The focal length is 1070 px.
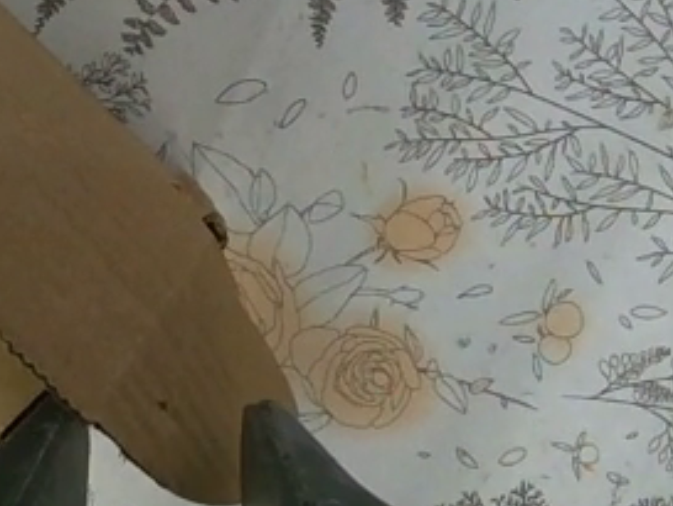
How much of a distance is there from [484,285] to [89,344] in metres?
0.156

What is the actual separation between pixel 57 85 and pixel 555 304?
16.1 cm

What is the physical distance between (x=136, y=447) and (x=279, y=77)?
137 mm

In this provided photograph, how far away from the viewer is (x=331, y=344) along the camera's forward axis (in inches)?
10.68

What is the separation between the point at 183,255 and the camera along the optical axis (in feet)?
0.526

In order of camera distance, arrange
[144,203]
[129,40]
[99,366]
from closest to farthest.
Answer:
[99,366]
[144,203]
[129,40]

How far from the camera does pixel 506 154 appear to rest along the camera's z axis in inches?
10.77

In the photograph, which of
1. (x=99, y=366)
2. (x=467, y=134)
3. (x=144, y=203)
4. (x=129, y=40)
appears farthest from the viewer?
(x=467, y=134)

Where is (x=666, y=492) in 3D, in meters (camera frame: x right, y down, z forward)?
(0.085, 0.063, 0.296)

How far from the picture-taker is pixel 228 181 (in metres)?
0.260

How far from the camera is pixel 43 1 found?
0.245 m

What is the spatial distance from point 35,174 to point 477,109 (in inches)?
5.82

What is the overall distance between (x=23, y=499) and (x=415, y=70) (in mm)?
187

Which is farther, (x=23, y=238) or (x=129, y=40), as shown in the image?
(x=129, y=40)

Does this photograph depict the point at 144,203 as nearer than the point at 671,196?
Yes

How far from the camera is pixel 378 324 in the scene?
27.3 centimetres

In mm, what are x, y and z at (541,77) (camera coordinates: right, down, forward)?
(48, -43, 273)

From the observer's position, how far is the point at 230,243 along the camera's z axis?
10.34 inches

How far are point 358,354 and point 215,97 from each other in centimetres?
7.4

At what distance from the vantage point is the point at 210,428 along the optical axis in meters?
0.155

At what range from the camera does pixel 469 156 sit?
0.272 m

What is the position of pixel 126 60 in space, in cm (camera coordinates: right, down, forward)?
(-5.0, -4.6, 25.1)

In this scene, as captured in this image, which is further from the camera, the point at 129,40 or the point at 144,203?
the point at 129,40
